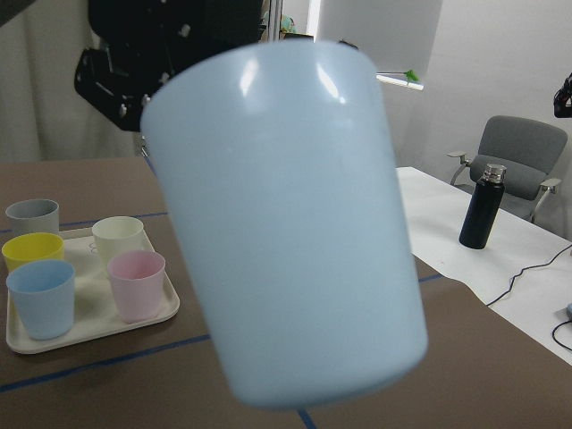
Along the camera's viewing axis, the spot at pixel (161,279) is 23 in out.
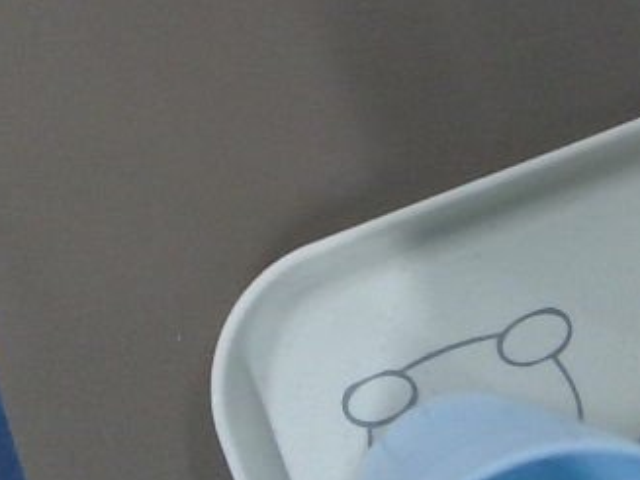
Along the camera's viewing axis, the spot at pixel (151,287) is 9 in out.
